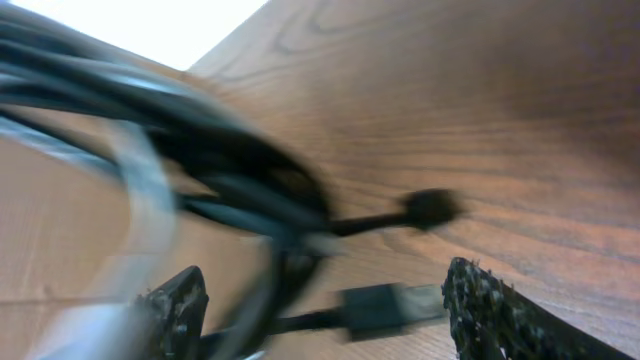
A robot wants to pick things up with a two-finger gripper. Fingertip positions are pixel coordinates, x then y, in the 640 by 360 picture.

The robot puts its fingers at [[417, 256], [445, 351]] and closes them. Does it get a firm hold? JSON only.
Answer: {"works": false, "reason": "misses"}

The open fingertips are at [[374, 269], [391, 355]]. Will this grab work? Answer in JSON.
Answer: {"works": true}

